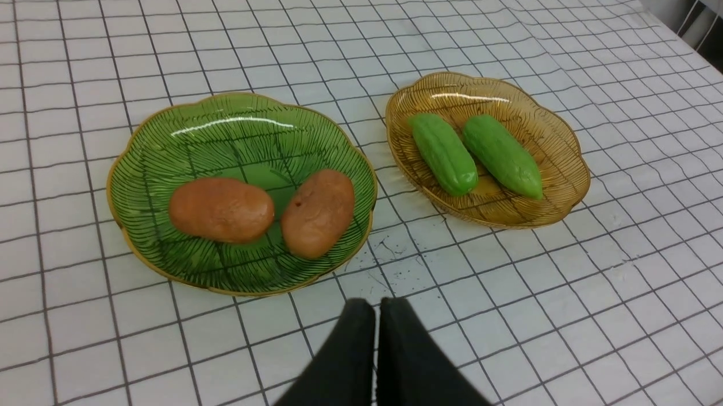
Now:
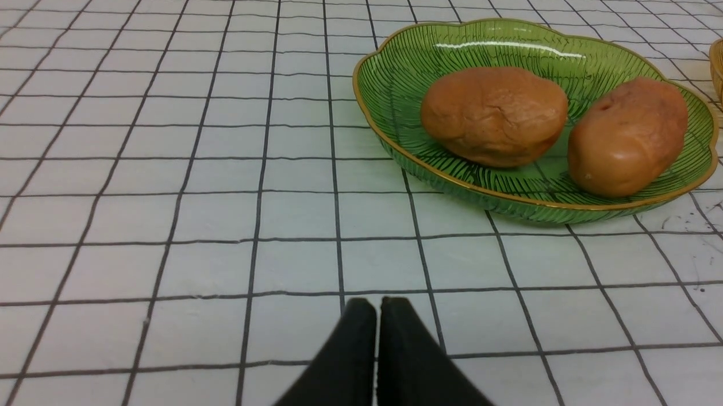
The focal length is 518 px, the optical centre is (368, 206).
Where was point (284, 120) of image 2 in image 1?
[52, 224]
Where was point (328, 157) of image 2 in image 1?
[98, 257]
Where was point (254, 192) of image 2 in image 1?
[40, 312]
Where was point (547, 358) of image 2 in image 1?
[266, 392]
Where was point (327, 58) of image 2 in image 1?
[82, 138]
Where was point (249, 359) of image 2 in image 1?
out of view
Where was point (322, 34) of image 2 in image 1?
[72, 106]
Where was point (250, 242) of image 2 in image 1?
[46, 359]
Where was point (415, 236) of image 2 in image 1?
[177, 320]
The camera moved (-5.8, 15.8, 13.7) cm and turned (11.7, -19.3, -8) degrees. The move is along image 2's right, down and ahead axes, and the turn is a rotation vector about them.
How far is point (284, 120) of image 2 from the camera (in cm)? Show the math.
In image 1: (52, 224)
Lens distortion: small
With the camera's turn undone = (52, 224) rotated by (-11.7, 19.3, 8) degrees = (247, 295)
Disparity in y = 295 - 120 = 175 px
Pixels from centre = 295 - 206 = 89 px
Depth = (focal length · move down - pixels from centre · move ahead) / disparity = (518 · 15.8 - 89 · 13.7) / 175 = (8184.4 - 1219.3) / 175 = 6965.1 / 175 = 39.8 cm
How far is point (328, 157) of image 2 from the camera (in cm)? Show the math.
In image 1: (98, 257)
Lens distortion: small
With the camera's turn undone = (98, 257) rotated by (-11.7, 19.3, 8) degrees = (277, 332)
Disparity in y = 332 - 157 = 175 px
Pixels from centre = 332 - 206 = 126 px
Depth = (focal length · move down - pixels from centre · move ahead) / disparity = (518 · 15.8 - 126 · 13.7) / 175 = (8184.4 - 1726.2) / 175 = 6458.2 / 175 = 36.9 cm
